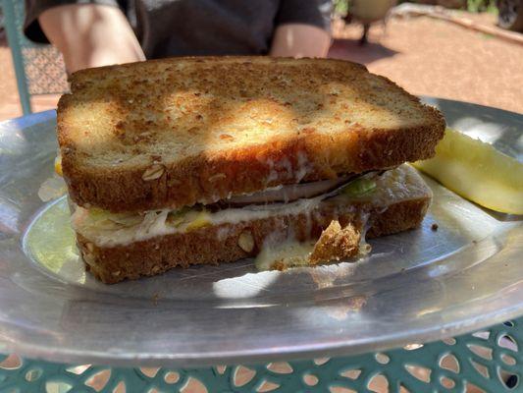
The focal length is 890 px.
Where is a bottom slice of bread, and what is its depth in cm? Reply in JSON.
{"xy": [256, 233], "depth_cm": 30.1}
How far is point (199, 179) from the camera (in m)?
0.28
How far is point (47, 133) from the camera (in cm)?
37.7
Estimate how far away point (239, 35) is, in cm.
44.9
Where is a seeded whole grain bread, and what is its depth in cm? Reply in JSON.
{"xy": [232, 128], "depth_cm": 29.5}
